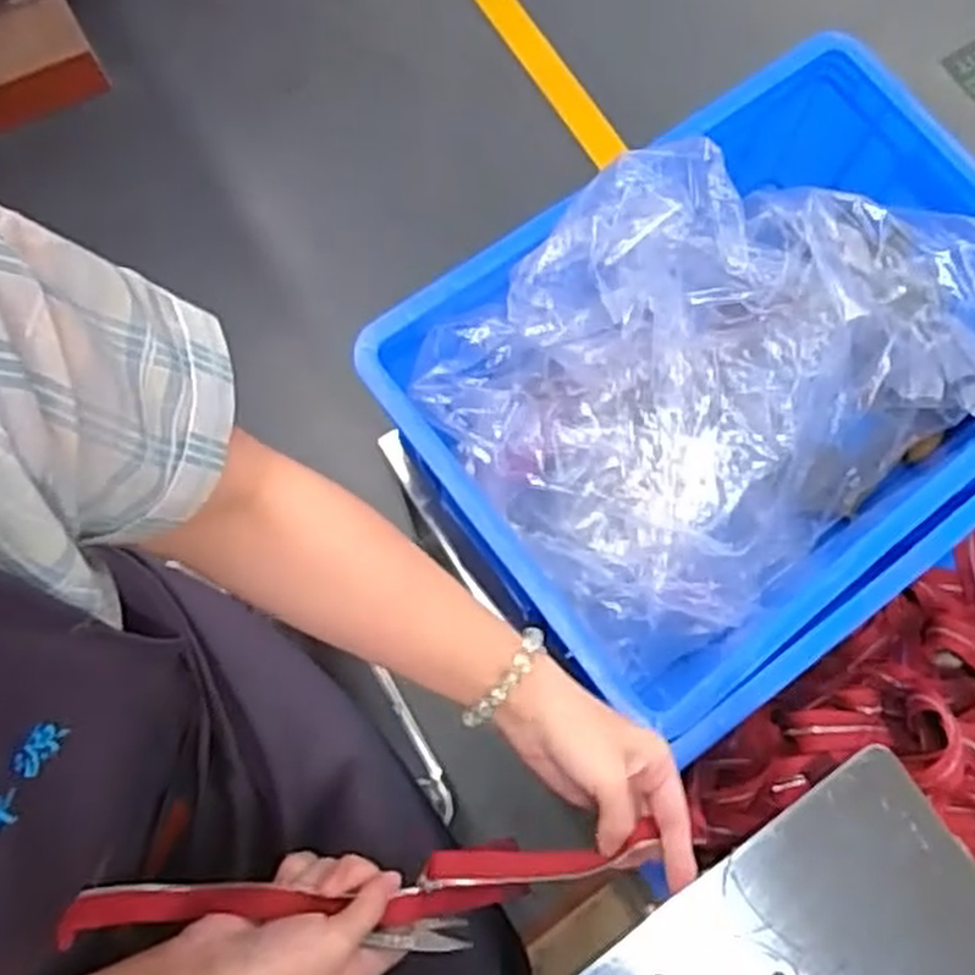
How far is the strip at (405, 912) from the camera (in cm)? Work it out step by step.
Edges: (58, 928), (650, 859)
Actual size ~ 31.4 cm
Size in pixels = sqrt((650 - 58)**2 + (928 - 859)**2) = 596 px
Focal length ~ 910 px
Distance from the camera = focal length * actual size / size in pixels = 910 * 31.4 / 596 = 47.9 cm
